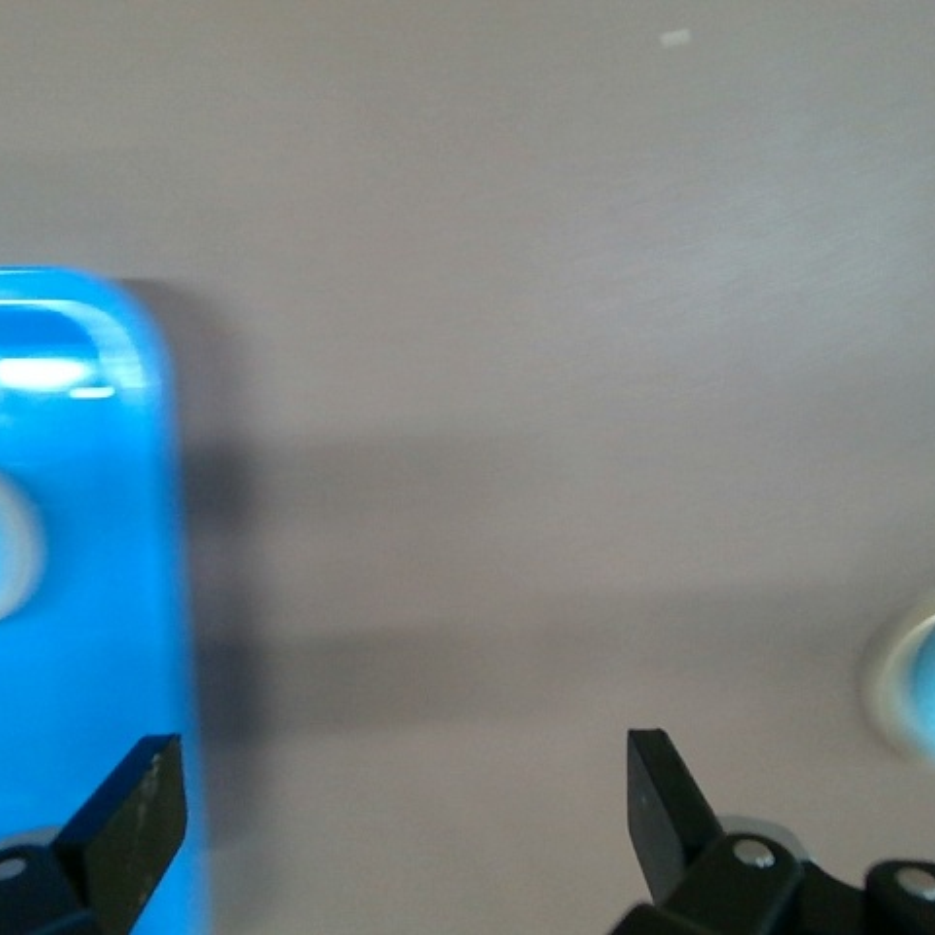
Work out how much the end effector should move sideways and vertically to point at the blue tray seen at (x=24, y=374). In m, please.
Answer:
0.143 metres left; 0.081 metres up
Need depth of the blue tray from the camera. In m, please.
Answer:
roughly 0.269 metres
